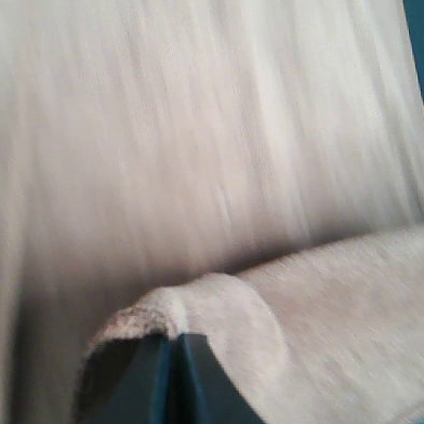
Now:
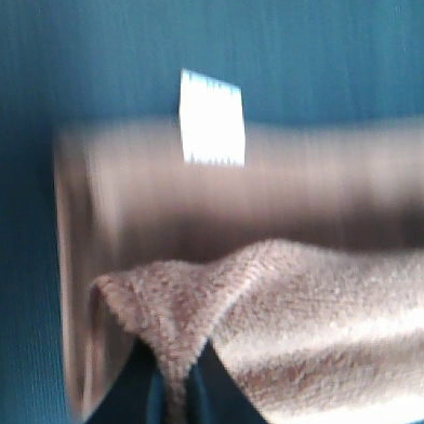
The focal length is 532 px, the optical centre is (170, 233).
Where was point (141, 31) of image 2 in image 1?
out of view
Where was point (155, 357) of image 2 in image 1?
on the gripper
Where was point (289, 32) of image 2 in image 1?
out of view
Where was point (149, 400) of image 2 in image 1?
on the gripper
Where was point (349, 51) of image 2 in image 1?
out of view
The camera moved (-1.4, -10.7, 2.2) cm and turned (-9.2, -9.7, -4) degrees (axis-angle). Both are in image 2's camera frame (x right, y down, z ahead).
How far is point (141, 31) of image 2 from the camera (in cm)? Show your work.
Match in image 1: out of view, so can't triangulate
Estimated depth ≈ 18.9 cm
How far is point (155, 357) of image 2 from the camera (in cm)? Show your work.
Match in image 1: it moves with the camera, so can't triangulate
Estimated depth ≈ 10.3 cm
